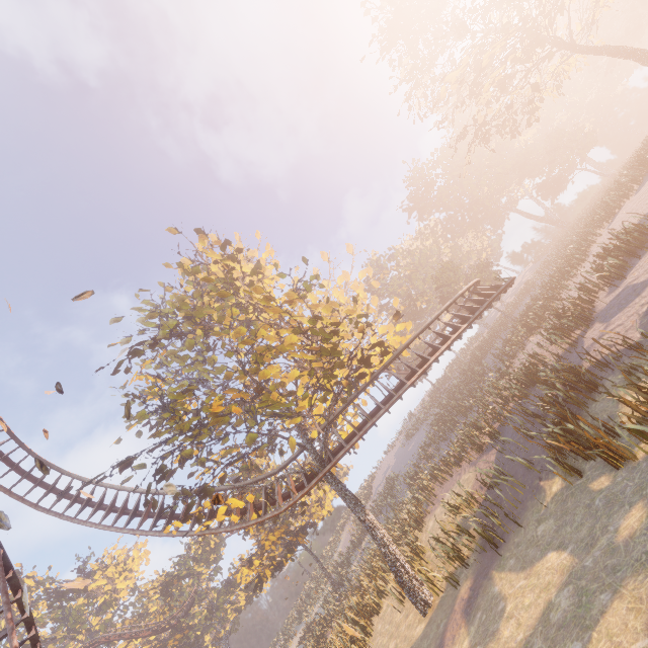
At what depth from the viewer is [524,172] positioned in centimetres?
5622

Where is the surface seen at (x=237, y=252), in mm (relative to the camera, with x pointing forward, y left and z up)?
(19406, 5185, 4275)

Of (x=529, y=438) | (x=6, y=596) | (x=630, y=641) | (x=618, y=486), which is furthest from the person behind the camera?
(x=529, y=438)

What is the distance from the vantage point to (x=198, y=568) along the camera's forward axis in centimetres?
4597

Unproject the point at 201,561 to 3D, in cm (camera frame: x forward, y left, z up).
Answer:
(4769, 1796, -3495)

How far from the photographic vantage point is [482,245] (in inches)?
2360

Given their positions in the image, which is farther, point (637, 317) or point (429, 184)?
point (429, 184)

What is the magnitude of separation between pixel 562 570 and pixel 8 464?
28.3 metres

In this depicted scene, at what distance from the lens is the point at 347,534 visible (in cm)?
5134

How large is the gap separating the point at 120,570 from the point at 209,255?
200 ft

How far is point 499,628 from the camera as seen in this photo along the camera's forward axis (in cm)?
764

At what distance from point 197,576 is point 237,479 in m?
42.3

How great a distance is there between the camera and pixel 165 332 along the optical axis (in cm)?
1781

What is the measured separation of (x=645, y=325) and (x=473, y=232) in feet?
175

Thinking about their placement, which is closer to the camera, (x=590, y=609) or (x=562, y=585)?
(x=590, y=609)

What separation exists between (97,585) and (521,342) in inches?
2800

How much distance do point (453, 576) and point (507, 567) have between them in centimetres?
313

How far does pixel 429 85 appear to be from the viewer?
32594 mm

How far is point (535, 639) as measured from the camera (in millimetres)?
6125

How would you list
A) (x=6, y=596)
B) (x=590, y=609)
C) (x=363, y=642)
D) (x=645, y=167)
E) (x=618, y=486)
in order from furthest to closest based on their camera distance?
(x=645, y=167), (x=363, y=642), (x=6, y=596), (x=618, y=486), (x=590, y=609)

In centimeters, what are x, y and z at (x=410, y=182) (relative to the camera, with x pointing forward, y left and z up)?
(7244, -1935, 3158)

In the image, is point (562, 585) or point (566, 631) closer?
point (566, 631)

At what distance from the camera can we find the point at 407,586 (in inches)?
512
